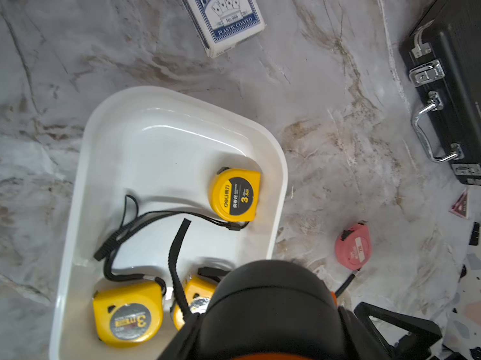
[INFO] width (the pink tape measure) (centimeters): 5.9
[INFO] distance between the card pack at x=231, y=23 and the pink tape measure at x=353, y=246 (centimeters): 30.3
